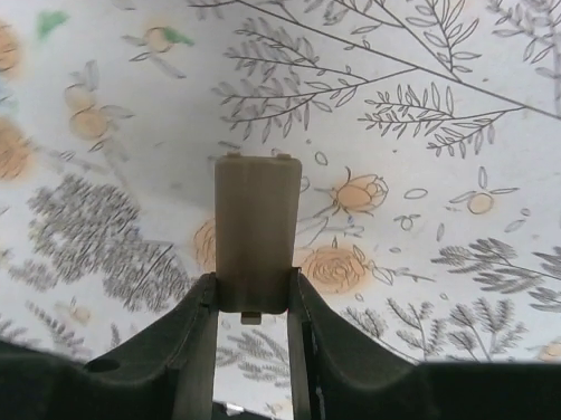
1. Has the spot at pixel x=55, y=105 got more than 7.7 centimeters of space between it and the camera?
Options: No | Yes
Yes
